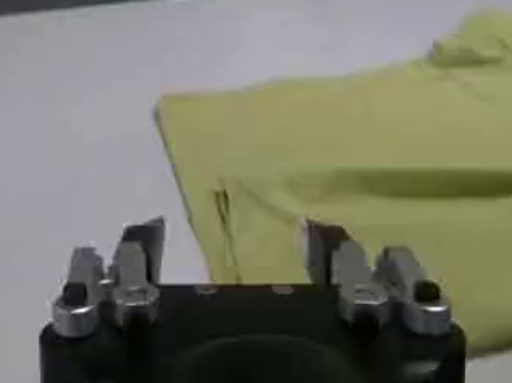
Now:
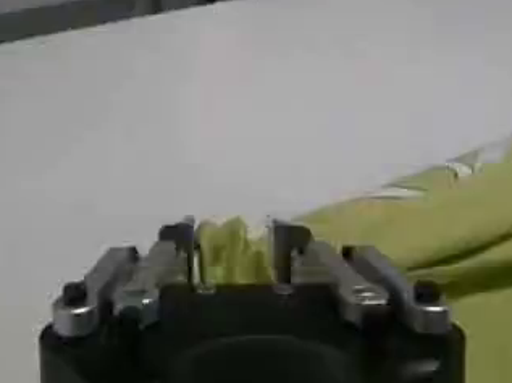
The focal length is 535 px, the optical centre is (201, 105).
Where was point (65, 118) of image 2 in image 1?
[122, 66]
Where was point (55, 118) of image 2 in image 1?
[114, 65]
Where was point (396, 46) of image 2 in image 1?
[408, 34]
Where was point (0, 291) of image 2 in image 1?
[62, 169]
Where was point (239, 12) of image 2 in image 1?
out of view
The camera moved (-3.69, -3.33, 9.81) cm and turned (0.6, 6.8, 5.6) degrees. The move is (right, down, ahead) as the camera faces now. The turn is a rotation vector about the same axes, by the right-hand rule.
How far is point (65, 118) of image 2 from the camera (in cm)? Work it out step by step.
Same point in image 1: (122, 66)
Lens distortion: small
With the camera's turn undone = (122, 66) rotated by (-0.6, -6.8, -5.6) degrees = (53, 82)
Shift in y = 82 − 118 = -36 px
Pixels from centre = 82 − 105 = -23 px
Depth = (focal length × move down − pixels from centre × move ahead) / shift = (535 × (-3.33) − (-23) × 9.81) / (-36) = (-1781.55 − (-225.63)) / (-36) = -1555.92 / (-36) = 43.2 cm
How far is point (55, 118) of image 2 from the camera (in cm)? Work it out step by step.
Same point in image 1: (114, 65)
Lens distortion: small
With the camera's turn undone = (114, 65) rotated by (-0.6, -6.8, -5.6) degrees = (44, 82)
Shift in y = 82 − 118 = -36 px
Pixels from centre = 82 − 105 = -23 px
Depth = (focal length × move down − pixels from centre × move ahead) / shift = (535 × (-3.33) − (-23) × 9.81) / (-36) = (-1781.55 − (-225.63)) / (-36) = -1555.92 / (-36) = 43.2 cm
